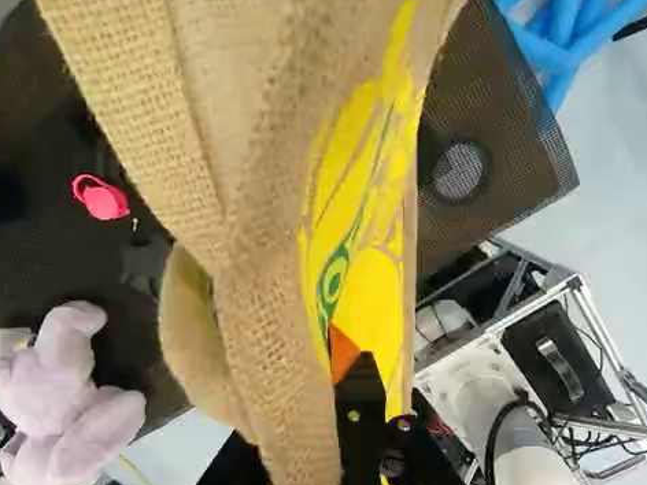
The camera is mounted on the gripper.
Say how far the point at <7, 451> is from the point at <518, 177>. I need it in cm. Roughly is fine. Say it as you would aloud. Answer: Ninety-one centimetres
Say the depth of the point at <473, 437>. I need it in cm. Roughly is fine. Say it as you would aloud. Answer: Fifty-three centimetres
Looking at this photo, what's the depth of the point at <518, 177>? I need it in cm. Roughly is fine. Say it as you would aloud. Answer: Forty-nine centimetres
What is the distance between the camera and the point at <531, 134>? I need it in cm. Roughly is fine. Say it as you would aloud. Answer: Forty-seven centimetres
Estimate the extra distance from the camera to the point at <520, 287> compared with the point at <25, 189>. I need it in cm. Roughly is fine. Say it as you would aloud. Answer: Fifteen centimetres
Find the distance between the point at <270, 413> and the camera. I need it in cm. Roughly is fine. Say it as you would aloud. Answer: Eight centimetres
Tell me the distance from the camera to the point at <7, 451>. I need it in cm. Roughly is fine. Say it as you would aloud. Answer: Forty-nine centimetres
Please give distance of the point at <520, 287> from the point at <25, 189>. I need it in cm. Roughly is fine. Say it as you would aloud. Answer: Ninety-two centimetres
